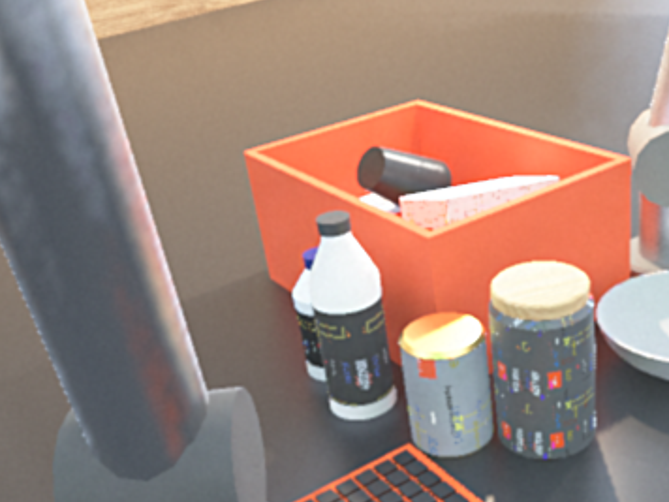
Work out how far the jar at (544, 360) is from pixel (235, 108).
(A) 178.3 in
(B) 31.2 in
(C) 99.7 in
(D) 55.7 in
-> (D)
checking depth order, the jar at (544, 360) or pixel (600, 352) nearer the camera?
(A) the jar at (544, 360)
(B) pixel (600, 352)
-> (A)
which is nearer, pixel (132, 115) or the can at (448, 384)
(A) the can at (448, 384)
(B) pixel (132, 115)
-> (A)
